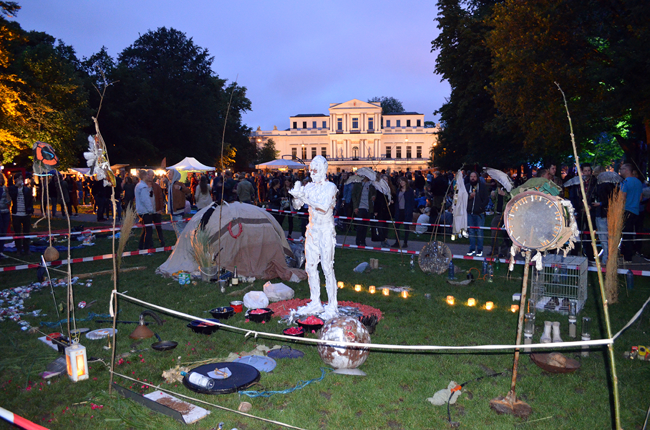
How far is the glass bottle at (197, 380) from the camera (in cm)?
458.2
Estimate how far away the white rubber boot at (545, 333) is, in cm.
571.9
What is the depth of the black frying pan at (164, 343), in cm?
560.9
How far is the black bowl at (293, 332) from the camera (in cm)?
601.8
